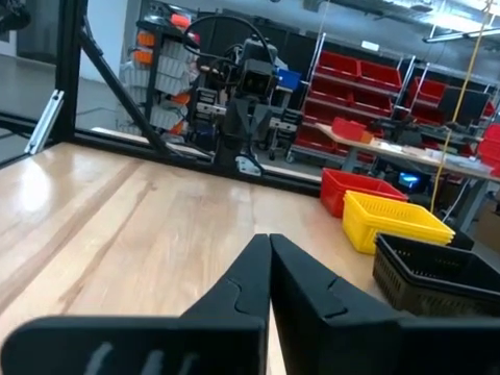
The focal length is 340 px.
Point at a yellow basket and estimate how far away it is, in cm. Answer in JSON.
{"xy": [382, 220], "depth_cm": 51.1}
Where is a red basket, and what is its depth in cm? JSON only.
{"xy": [335, 66], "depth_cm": 414.2}
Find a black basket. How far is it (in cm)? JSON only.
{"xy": [415, 280], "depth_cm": 36.8}
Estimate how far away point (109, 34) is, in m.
4.10
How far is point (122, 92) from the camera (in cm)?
69.0
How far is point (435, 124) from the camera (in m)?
3.93
